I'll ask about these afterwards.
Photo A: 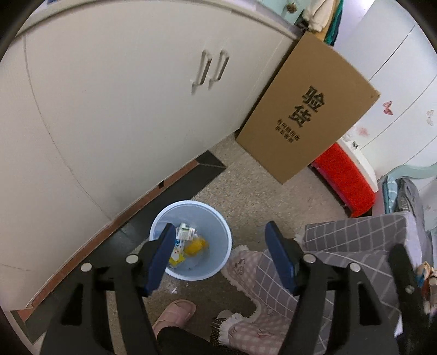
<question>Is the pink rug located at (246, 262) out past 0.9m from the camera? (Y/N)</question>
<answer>N</answer>
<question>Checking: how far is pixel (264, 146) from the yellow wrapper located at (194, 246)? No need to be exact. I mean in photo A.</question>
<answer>About 0.70m</answer>
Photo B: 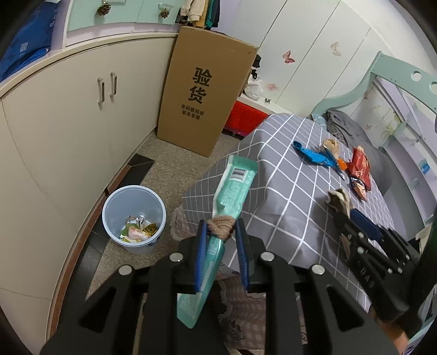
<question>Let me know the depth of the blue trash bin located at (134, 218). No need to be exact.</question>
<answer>About 0.71m</answer>
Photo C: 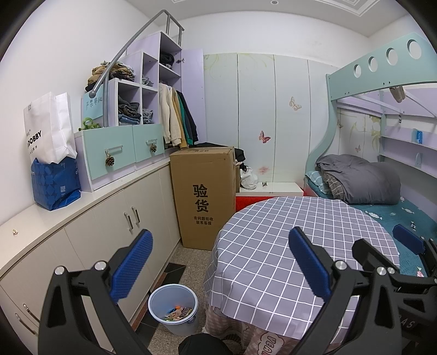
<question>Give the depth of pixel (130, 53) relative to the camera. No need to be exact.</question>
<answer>About 0.83m</answer>
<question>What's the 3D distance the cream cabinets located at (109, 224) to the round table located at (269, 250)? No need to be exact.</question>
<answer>About 0.66m</answer>
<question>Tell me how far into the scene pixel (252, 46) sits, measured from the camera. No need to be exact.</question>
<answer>About 1.37m</answer>
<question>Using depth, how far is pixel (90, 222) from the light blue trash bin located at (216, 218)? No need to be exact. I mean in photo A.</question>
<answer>About 0.43m</answer>
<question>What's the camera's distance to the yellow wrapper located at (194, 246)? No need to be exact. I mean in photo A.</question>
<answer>About 0.61m</answer>
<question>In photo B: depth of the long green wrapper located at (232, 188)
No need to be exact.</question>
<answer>About 0.14m</answer>
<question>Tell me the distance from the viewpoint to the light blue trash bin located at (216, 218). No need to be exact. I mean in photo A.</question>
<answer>About 0.54m</answer>
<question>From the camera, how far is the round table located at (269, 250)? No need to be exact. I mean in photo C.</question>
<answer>About 0.38m</answer>
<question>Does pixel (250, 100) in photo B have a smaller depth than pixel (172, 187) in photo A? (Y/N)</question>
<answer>N</answer>
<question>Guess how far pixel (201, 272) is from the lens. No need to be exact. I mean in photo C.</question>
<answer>About 1.13m</answer>
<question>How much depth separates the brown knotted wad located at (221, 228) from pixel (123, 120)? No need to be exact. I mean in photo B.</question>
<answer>About 0.55m</answer>
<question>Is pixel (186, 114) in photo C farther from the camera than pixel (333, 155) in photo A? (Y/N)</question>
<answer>Y</answer>
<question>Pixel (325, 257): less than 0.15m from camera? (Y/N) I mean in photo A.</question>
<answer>N</answer>
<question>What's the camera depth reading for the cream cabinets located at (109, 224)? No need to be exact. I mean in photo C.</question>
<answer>About 0.62m</answer>
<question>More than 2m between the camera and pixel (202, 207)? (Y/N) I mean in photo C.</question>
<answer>N</answer>
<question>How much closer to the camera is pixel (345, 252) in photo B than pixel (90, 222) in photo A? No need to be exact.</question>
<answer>0.26m</answer>
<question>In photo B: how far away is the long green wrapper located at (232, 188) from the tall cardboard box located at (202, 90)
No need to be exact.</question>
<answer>About 0.91m</answer>
